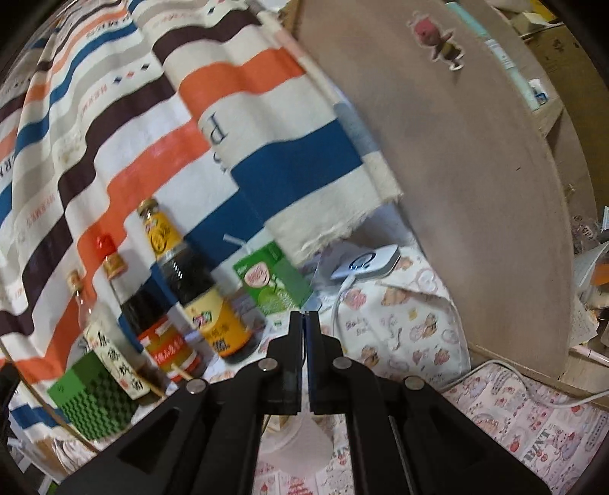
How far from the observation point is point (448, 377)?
30.4 centimetres

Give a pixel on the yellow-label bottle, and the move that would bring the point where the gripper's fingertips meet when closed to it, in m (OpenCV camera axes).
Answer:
(201, 289), offset (-0.123, 0.003, 0.133)

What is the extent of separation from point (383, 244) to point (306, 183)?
18.6 cm

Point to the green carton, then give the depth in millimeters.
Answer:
[272, 280], 271 millimeters

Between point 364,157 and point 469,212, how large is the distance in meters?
0.124

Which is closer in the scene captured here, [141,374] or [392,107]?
[392,107]

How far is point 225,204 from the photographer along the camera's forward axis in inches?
11.91

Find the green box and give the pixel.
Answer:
[93,395]

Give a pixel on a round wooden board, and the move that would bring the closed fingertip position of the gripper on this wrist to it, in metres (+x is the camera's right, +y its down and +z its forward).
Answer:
(457,171), offset (0.133, -0.110, 0.031)

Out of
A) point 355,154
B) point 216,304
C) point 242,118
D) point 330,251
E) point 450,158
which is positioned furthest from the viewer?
point 330,251

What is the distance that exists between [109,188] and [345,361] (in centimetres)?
37.0

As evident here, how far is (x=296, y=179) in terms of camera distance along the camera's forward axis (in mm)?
216

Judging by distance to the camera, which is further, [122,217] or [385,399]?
[122,217]

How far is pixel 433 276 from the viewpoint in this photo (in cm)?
26.0

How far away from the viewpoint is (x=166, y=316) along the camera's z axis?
293 mm

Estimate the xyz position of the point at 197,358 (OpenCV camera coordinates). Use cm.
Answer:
(-16.0, 15.3, 30.4)

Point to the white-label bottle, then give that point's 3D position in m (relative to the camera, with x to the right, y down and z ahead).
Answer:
(114, 357), at (-0.292, 0.156, 0.248)

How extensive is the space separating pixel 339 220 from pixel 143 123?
0.321m

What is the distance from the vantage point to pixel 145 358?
0.978 feet

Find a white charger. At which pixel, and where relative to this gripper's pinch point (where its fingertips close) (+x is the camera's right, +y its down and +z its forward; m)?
[367, 262], offset (0.083, -0.029, 0.165)

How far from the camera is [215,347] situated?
0.269 m

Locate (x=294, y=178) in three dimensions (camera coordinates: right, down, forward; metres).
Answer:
(-0.008, -0.075, 0.215)

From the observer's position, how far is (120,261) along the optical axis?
26.4cm
